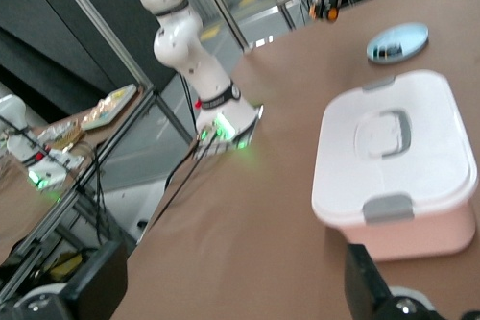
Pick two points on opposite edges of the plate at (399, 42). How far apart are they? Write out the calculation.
True size ≈ 18.2 cm
Edges: (366, 54), (427, 34)
Size in pixels = √((427 − 366)² + (54 − 34)²) = 64 px
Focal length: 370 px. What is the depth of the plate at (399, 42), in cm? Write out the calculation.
Depth = focal length × true size ÷ size in pixels = 370 × 18.2 ÷ 64 = 105.2 cm
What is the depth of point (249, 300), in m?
0.672
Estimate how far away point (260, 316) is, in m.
0.634
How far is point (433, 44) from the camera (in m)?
1.044
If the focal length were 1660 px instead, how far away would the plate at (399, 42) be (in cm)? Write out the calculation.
Depth = focal length × true size ÷ size in pixels = 1660 × 18.2 ÷ 64 = 472.1 cm
